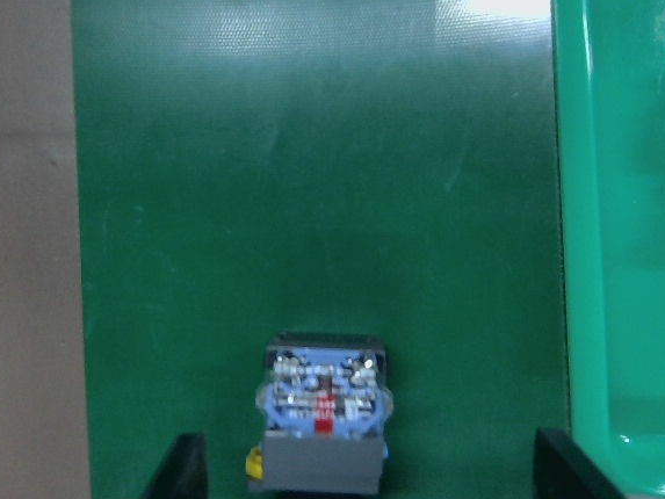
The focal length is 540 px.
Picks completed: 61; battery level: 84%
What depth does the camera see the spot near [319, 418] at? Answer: 0.141 m
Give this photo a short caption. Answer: Small boxy device seen from above
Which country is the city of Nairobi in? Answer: Kenya
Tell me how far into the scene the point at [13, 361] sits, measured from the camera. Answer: 0.241 m
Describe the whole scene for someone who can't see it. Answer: A camera looks down on a flat work surface with a small boxy object near the bottom, its top covered in fine detail. A brighter strip with a raised edge runs down the right side, and a plain brownish area is on the left. Dark, blurry shapes that look like gripper fingers poke in at the bottom.
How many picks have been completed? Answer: 61 picks
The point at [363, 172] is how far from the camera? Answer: 0.164 m
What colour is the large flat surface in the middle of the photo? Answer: It is dark green.
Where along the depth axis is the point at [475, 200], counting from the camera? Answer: 0.164 m
